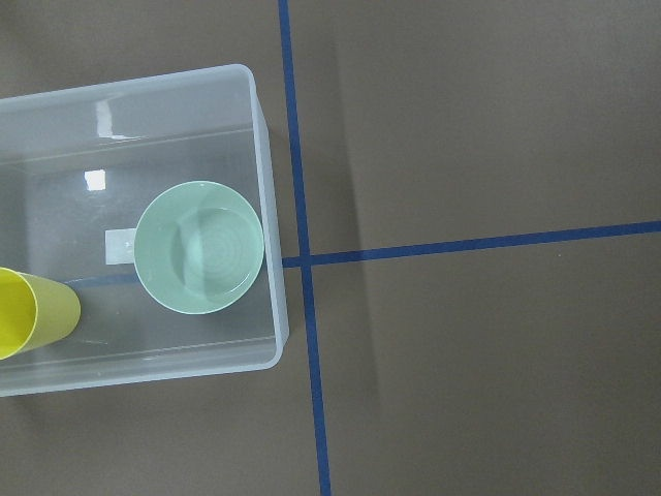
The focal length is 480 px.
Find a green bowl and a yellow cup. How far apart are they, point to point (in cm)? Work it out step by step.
Green bowl: pixel (199, 248), depth ≈ 47.9 cm
Yellow cup: pixel (28, 309), depth ≈ 46.7 cm
Offset across the image ≈ 17.5 cm
Depth offset = 47.9 − 46.7 = 1.2 cm
Straight-line distance = √(offset across the image² + depth offset²) = √(17.5² + 1.2²) = 17.5 cm
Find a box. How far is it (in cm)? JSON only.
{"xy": [270, 197], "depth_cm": 42.4}
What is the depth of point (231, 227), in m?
0.479
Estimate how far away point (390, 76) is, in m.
0.483
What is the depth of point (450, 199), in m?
0.467
